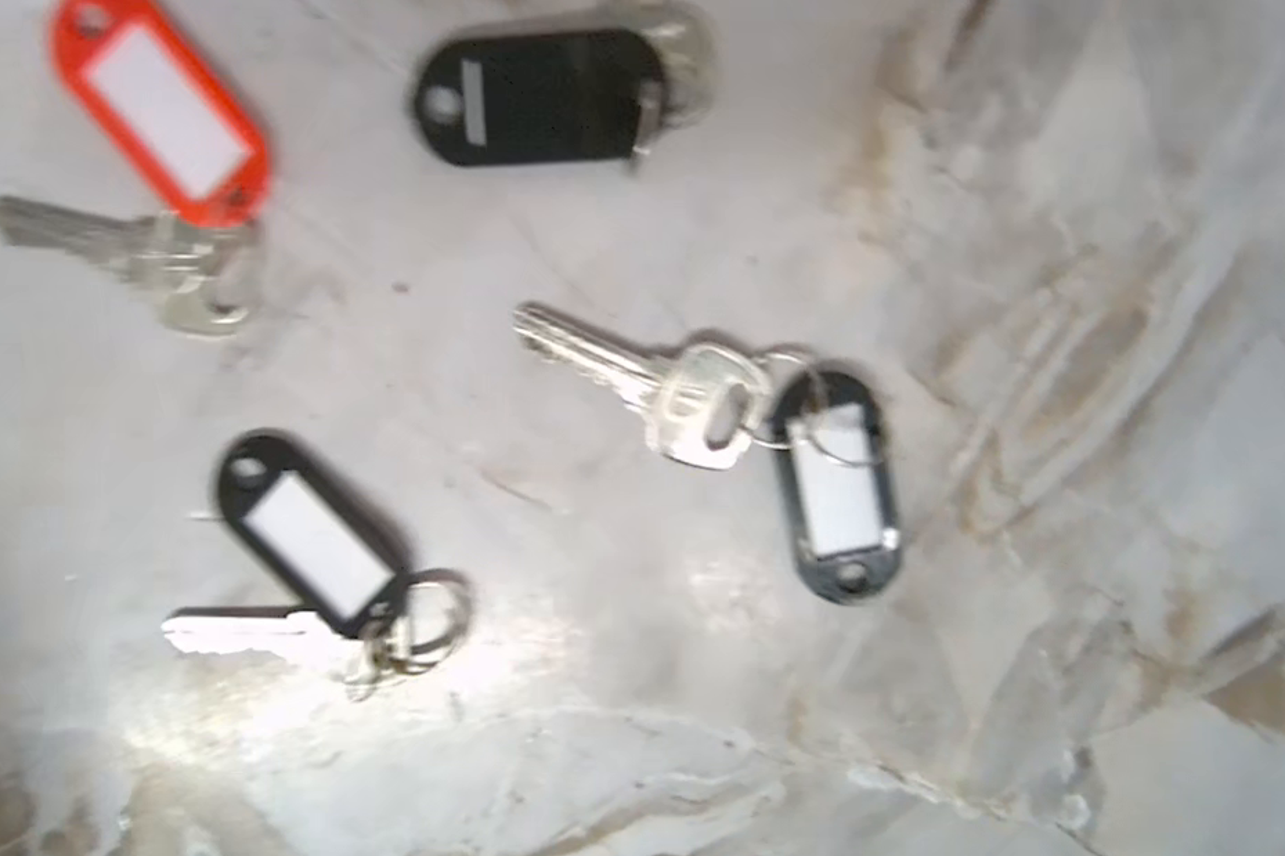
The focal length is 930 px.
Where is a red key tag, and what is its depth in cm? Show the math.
Pixel: (132, 69)
Edges: (115, 142), (207, 64)
Size in pixels = sqrt((207 - 115)^2 + (142 - 64)^2) = 121 px
Real size ≈ 2.2 cm
Distance = focal length * real size / size in pixels = 930 * 2.2 / 121 = 16.9 cm
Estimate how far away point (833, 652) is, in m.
0.21
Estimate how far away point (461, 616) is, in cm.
20.4
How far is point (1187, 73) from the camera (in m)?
0.18
